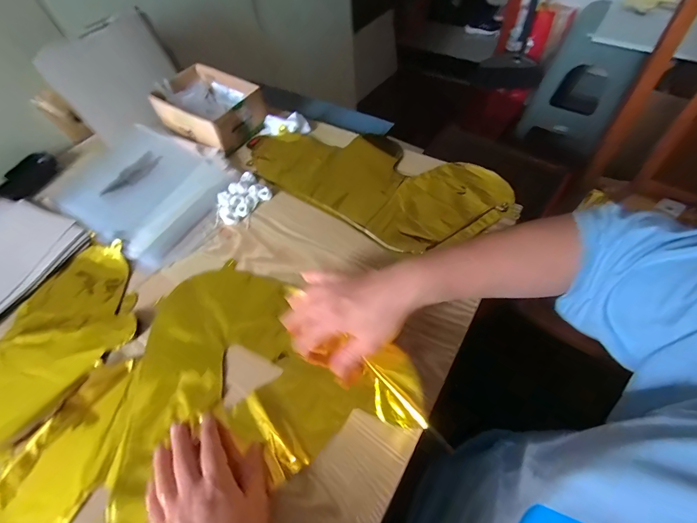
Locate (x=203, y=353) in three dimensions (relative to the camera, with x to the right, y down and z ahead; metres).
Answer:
(-0.179, 0.113, 0.402)

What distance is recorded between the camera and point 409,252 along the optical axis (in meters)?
0.457

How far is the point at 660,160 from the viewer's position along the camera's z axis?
3.012 feet

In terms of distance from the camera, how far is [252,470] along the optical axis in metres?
0.321

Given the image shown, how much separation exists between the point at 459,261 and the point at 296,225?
0.887 ft

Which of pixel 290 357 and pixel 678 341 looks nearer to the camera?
pixel 678 341

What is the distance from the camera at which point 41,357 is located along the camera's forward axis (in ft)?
1.361

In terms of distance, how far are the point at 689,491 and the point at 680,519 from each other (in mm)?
15

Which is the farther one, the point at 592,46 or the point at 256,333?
the point at 592,46

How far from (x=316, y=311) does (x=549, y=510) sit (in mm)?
242

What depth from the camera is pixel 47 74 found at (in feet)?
1.822

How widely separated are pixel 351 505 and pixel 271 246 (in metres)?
0.329

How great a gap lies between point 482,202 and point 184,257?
0.456m

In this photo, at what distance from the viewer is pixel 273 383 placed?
0.377 meters

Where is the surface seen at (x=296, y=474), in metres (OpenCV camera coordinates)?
(-0.052, 0.211, 0.324)

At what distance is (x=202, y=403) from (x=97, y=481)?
4.76 inches

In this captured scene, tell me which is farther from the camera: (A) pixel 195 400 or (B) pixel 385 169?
(B) pixel 385 169

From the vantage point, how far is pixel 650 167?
946mm

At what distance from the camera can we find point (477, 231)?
465 millimetres

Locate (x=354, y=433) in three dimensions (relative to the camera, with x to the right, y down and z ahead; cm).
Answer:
(0.6, 17.9, 34.0)

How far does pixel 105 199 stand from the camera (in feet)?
1.769

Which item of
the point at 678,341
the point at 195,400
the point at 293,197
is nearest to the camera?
the point at 678,341

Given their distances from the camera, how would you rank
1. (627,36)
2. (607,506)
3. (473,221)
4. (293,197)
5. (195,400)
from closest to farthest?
1. (607,506)
2. (195,400)
3. (473,221)
4. (293,197)
5. (627,36)
